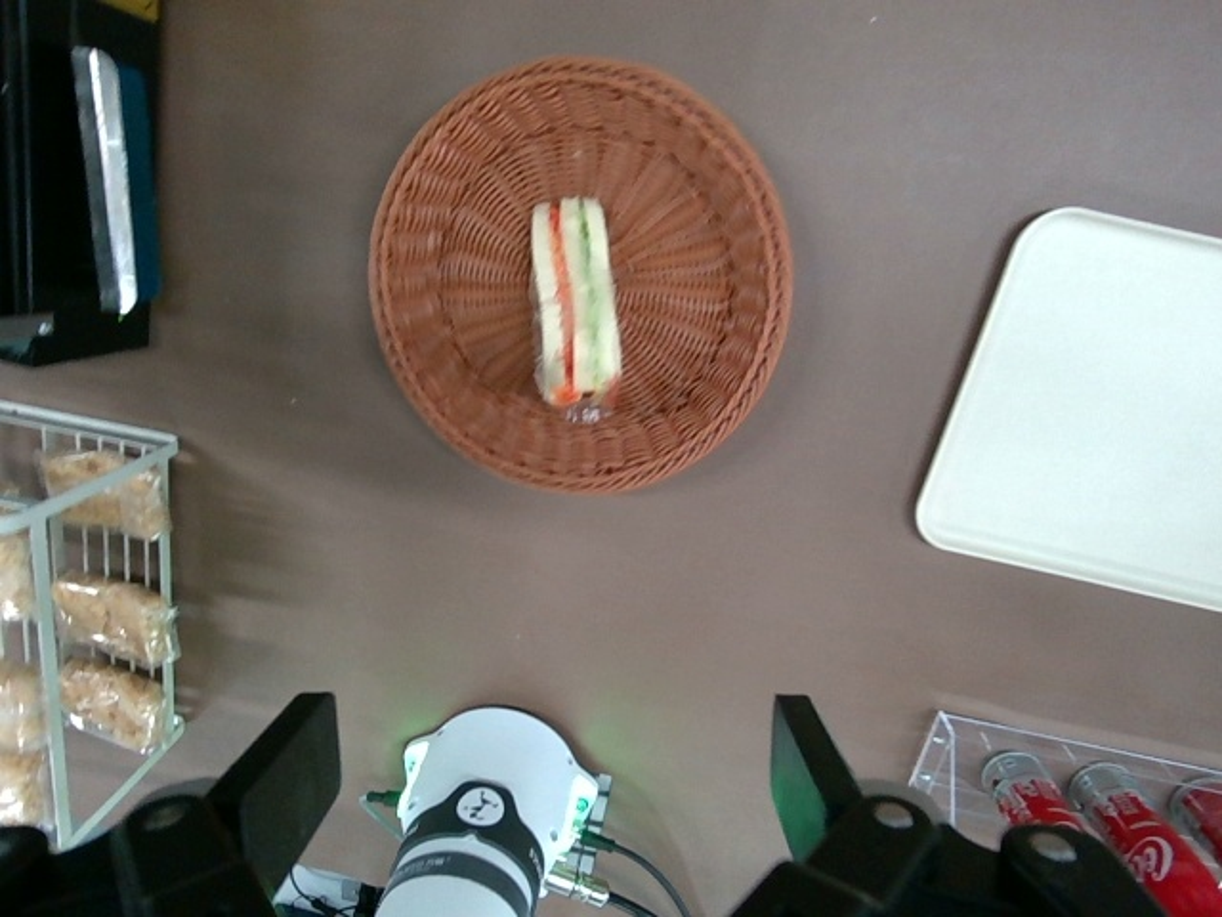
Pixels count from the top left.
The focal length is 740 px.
Which horizontal direction in the frame leads the tray at (1100, 411) to the basket at (459, 230)?
=> left
In this gripper camera view, is the basket at (459, 230) too wide to fit between fingers that open to 20 in? Return a boolean.
=> false
Toward the basket at (459, 230), does the tray at (1100, 411) need to move up or down in the image?
=> up
